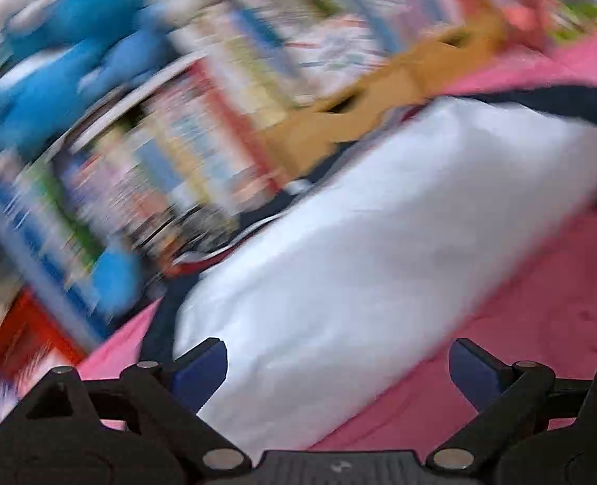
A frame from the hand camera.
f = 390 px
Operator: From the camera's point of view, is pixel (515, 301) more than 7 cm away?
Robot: Yes
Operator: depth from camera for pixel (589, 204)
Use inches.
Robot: 7.5 in
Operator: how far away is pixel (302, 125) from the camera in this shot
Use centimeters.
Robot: 50.0 cm
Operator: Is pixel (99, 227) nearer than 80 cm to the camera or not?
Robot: Yes
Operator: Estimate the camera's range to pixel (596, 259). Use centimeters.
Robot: 15.7 cm
